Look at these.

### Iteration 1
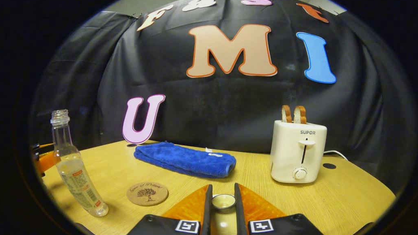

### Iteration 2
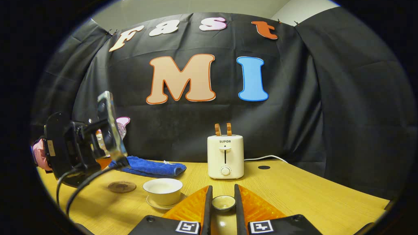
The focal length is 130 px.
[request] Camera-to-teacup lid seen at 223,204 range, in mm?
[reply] 101
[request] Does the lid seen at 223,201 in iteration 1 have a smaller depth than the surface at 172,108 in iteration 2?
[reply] yes
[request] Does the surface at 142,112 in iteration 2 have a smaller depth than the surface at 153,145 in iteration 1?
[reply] no
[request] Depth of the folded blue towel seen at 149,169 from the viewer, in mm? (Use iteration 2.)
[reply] 417
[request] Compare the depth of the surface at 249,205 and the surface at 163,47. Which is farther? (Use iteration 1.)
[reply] surface at 163,47
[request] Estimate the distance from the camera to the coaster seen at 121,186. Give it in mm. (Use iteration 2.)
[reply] 276
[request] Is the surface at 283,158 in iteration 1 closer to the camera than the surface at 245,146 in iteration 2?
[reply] yes
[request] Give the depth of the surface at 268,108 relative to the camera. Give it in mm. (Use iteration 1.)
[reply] 492
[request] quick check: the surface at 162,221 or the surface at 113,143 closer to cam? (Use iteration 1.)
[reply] surface at 162,221
